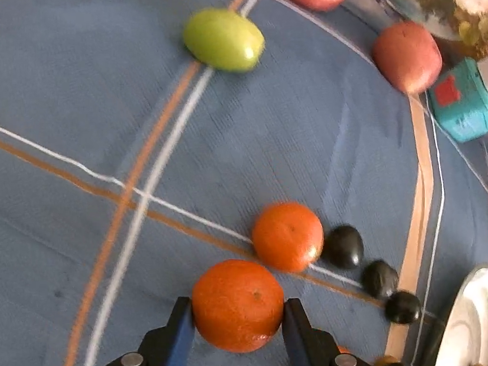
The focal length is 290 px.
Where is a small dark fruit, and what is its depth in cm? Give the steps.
Position in the image: (344, 248)
Endpoints: (339, 268), (348, 225)
Apparent size = √((348 - 339)² + (268 - 225)²) = 44 px
Physical size ≈ 2.6 cm
Distance from the camera = focal length · physical size / apparent size = 290 · 2.6 / 44 = 17.1 cm
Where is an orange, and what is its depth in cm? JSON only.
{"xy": [236, 297], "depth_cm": 10.5}
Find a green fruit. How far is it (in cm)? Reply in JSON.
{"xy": [220, 37], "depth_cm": 14.4}
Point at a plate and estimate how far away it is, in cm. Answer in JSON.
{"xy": [474, 336], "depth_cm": 24.5}
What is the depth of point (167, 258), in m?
0.139
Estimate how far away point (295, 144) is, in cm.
17.8
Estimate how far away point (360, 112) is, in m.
0.207
